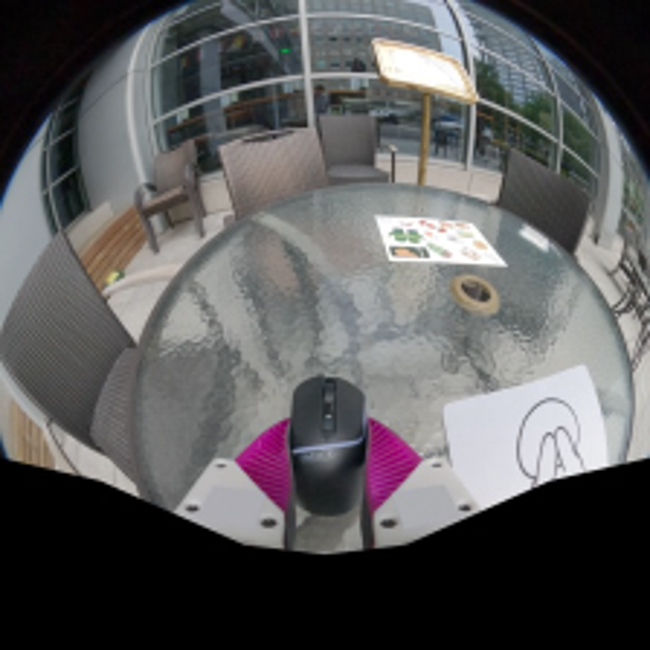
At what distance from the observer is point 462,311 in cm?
28.1

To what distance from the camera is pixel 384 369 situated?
239mm

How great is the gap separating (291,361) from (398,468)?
0.17m

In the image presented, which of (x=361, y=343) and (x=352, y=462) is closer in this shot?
(x=352, y=462)

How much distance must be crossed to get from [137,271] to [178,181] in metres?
1.04

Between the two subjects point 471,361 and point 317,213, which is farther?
point 317,213

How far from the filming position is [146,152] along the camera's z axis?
1.68 m

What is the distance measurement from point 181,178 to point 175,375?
272.1 cm

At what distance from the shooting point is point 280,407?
0.22m

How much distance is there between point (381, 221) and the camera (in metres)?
0.44

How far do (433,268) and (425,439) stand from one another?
24.5 centimetres

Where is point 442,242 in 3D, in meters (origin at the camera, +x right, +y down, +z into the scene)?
(0.200, -0.140, 0.387)

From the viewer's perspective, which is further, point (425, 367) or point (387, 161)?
point (387, 161)

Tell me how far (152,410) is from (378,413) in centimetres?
23.7

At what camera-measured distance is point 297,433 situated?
12.5 cm

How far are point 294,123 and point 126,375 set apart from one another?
107.98 inches

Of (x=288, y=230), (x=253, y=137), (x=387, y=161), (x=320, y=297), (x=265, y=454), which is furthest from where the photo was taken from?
(x=387, y=161)

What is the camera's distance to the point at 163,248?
2.10 meters

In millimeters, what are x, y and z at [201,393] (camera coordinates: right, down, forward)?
(-128, 71, 234)

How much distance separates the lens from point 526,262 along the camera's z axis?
0.35m

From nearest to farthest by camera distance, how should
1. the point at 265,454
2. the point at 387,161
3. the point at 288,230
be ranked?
1. the point at 265,454
2. the point at 288,230
3. the point at 387,161

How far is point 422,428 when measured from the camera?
0.20 meters

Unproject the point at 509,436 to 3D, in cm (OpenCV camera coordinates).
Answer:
(17.3, 10.6, 17.2)
